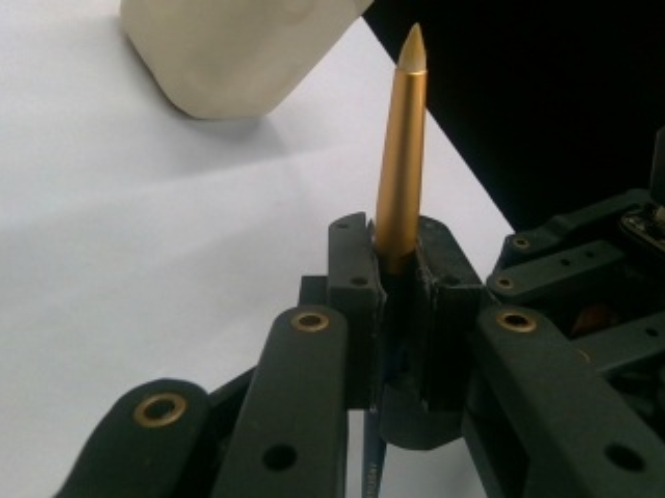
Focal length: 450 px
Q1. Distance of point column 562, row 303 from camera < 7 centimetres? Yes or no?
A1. no

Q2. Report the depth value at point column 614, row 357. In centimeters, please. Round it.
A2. 12 centimetres

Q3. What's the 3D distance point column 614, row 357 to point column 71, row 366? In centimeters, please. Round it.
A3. 17 centimetres

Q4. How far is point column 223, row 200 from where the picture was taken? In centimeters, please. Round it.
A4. 23 centimetres

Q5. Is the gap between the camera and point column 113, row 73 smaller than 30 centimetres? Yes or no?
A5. yes

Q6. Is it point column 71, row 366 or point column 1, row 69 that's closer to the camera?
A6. point column 71, row 366

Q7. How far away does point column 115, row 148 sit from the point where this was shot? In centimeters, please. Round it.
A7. 21 centimetres

